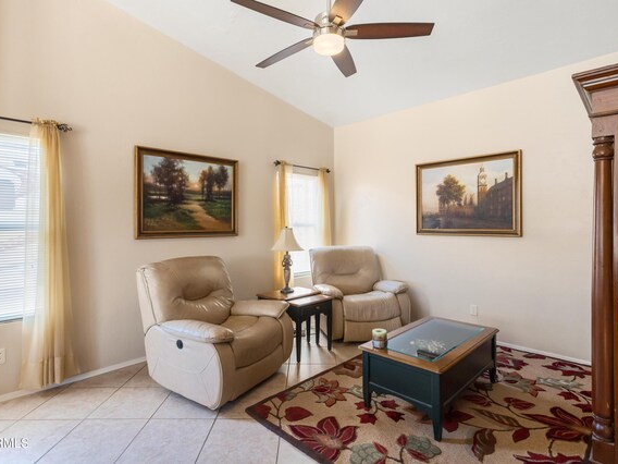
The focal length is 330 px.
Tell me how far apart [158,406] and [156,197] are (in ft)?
6.35

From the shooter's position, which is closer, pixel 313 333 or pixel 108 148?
pixel 108 148

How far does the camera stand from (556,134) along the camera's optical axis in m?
3.29

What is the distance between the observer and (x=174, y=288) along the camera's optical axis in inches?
108

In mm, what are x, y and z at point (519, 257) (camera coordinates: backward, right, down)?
(-3536, 2239, 272)

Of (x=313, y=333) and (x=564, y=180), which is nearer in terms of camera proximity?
(x=564, y=180)

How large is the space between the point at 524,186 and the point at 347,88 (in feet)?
7.51

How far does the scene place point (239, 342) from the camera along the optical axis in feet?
7.98

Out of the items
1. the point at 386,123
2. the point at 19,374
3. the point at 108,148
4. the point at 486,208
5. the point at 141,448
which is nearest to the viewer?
the point at 141,448

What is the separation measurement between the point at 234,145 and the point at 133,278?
1889 mm

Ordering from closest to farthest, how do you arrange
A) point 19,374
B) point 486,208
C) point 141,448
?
point 141,448
point 19,374
point 486,208

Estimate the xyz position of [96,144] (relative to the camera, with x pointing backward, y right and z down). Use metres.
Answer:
(-2.94, -1.96, -0.80)

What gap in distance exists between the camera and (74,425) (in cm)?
217

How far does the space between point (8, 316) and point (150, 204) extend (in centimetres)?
144

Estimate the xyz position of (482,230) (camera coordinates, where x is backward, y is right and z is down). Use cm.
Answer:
(-376, 197, -2)

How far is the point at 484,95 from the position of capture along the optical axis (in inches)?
147

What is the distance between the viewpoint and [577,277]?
10.6 feet

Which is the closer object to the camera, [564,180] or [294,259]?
[564,180]

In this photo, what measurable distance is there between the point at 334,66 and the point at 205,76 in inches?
57.8

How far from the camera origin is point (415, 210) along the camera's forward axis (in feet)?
14.2

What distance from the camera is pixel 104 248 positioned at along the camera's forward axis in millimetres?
2991

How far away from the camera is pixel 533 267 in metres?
3.45

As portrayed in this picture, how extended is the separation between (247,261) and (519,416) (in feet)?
9.89
